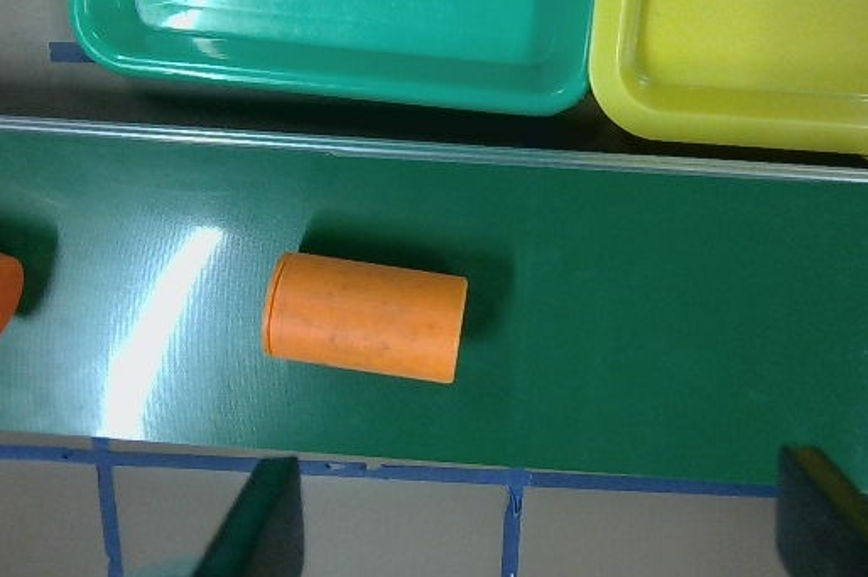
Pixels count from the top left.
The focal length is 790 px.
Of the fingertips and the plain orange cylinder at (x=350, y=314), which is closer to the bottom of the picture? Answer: The fingertips are nearer the bottom of the picture than the plain orange cylinder at (x=350, y=314).
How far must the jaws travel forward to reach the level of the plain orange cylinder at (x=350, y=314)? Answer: About 15.7cm, forward only.
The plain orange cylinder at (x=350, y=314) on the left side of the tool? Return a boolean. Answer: True
